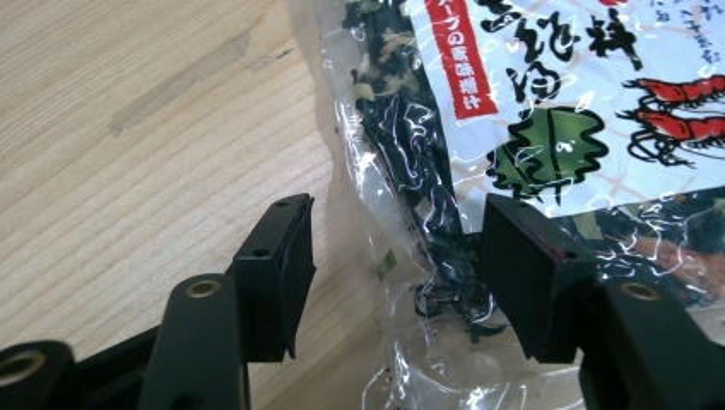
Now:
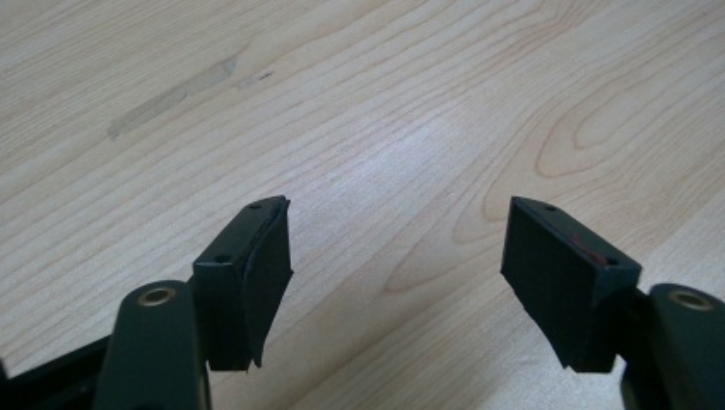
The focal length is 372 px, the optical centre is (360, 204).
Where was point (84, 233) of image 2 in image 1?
[92, 245]
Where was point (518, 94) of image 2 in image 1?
hidden
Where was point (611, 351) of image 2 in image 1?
on the gripper
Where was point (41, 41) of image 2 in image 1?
[29, 23]
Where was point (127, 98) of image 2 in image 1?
[128, 86]
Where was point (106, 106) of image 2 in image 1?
[106, 97]
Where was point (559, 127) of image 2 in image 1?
hidden
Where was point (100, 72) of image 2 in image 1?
[96, 57]
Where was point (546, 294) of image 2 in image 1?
on the gripper
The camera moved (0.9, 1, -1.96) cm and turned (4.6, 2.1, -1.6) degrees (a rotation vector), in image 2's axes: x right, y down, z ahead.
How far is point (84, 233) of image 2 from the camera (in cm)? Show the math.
In image 1: (92, 245)
Lens distortion: small
Without the rotation = (92, 245) rotated by (-4.6, -2.1, 1.6) degrees = (66, 269)
Disparity in y = 269 - 233 = 36 px
Pixels from centre = 269 - 204 = 65 px
Depth = (focal length * move down - pixels from centre * move ahead) / disparity = (372 * 1 - 65 * (-1.96)) / 36 = (372 - (-127.4)) / 36 = 499.4 / 36 = 13.9 cm
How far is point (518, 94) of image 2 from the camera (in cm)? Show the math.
In image 1: hidden, so can't triangulate
Estimated depth ~ 15.8 cm
